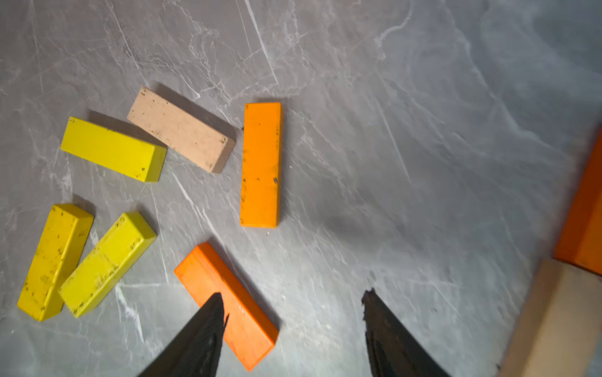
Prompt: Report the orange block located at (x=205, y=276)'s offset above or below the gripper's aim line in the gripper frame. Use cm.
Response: Down 4.4 cm.

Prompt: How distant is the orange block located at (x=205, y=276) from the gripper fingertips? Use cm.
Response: 9.8 cm.

